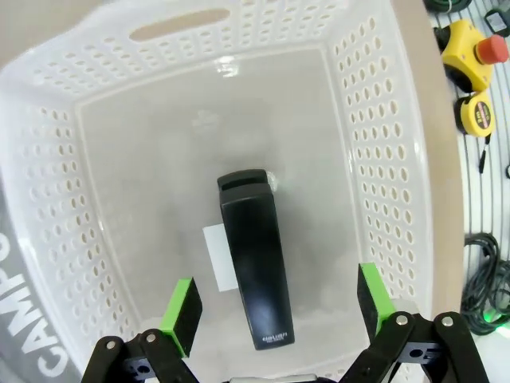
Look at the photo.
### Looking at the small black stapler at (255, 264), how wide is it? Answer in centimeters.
Looks like 2.8 centimeters.

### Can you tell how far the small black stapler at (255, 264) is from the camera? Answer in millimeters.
It's about 159 millimeters away.

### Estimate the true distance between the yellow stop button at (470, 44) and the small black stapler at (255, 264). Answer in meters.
0.389 meters

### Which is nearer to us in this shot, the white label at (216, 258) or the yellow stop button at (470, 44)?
That would be the white label.

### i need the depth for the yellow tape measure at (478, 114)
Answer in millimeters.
Around 303 millimeters.

